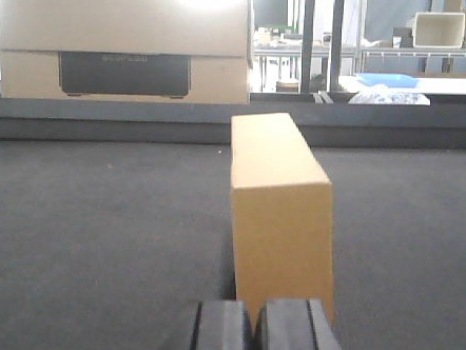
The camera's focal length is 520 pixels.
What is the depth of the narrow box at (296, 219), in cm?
28.6
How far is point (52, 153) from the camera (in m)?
0.928
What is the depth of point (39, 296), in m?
0.462
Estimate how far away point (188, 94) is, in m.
1.010
